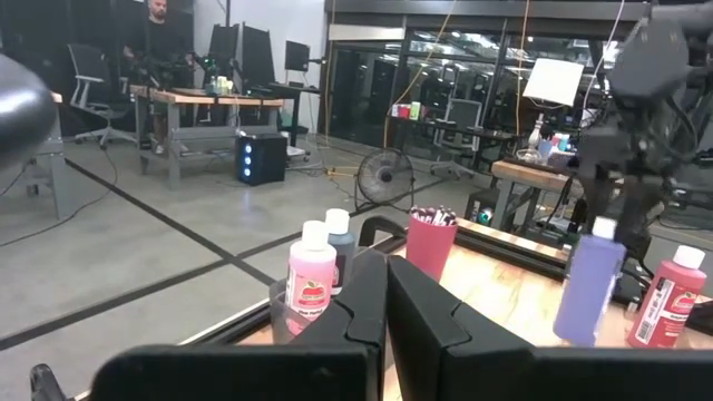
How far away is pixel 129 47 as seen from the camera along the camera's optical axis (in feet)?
12.253

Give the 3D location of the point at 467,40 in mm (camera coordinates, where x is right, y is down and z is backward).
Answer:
(1401, -2105, -4622)

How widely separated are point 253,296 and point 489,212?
66.47 inches

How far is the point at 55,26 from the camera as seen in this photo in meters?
3.659

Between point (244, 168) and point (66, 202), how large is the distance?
1477 millimetres

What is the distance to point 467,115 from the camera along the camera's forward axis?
164.98 inches

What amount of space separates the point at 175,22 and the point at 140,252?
2.917 meters

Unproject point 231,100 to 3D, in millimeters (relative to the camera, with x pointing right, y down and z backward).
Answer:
(-1191, -964, -3359)

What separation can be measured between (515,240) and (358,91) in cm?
495.1

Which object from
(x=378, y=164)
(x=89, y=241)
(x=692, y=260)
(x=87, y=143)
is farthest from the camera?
(x=87, y=143)

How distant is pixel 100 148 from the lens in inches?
164.62

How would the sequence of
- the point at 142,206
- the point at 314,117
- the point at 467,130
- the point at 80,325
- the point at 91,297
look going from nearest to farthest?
the point at 80,325, the point at 91,297, the point at 142,206, the point at 467,130, the point at 314,117

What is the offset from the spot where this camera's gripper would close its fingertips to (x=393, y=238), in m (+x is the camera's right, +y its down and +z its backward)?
(0.064, 0.054, -0.651)

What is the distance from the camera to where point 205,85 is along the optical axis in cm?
344.1

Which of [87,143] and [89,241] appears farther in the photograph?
[87,143]

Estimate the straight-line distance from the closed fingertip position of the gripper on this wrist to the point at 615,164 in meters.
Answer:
0.431

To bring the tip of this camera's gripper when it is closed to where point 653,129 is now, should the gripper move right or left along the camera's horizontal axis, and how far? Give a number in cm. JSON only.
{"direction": "right", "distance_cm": 31.4}

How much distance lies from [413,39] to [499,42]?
1.151m

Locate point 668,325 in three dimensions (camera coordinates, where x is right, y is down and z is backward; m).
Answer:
(0.428, 0.168, -0.493)

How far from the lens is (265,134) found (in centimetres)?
368.3

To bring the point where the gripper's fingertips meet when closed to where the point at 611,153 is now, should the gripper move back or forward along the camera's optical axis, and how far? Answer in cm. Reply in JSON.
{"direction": "forward", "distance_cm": 30.2}

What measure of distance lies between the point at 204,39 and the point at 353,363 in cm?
506.1

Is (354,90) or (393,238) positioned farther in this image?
(354,90)

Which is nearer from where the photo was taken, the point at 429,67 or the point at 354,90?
the point at 429,67

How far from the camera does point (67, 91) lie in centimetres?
389.3

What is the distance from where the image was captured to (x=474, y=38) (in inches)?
180.33

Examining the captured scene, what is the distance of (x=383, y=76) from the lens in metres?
5.211
